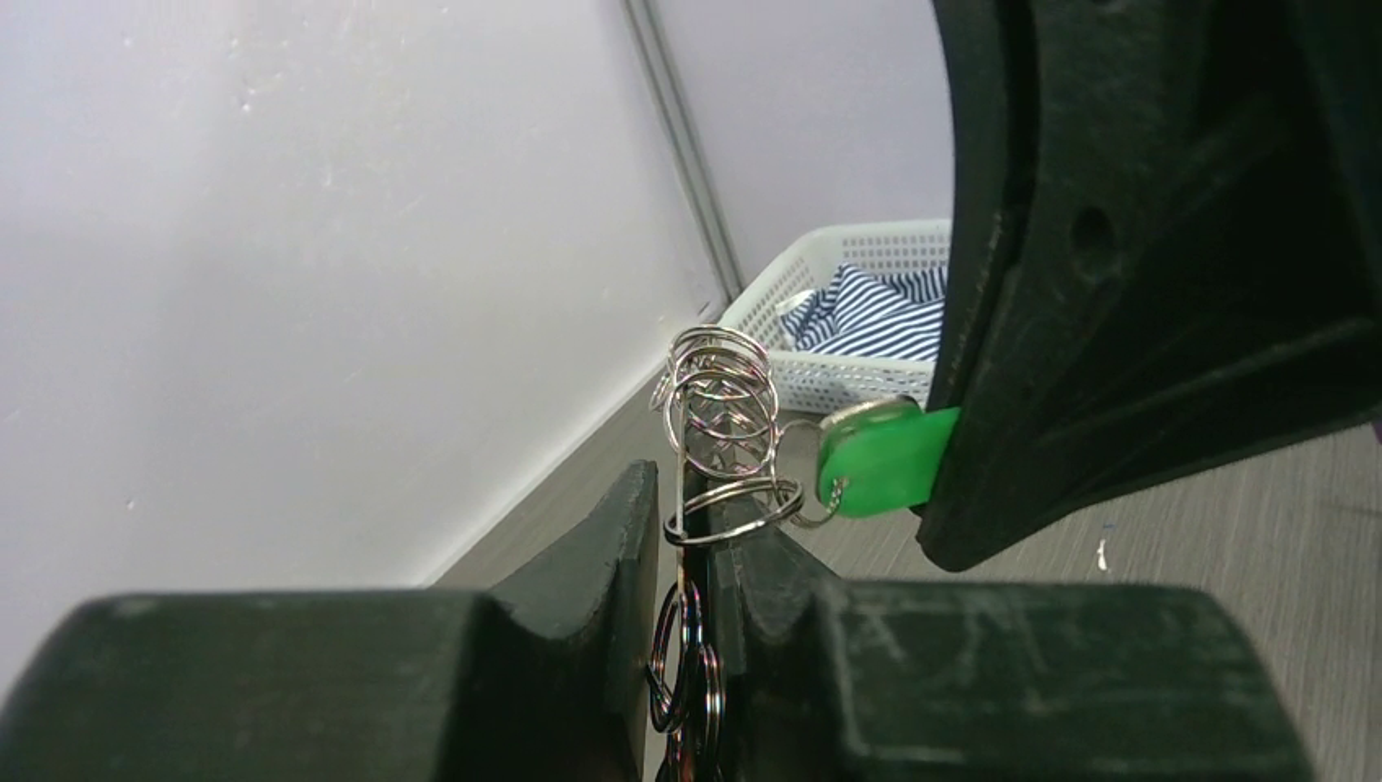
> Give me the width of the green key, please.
23 millimeters
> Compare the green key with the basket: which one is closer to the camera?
the green key
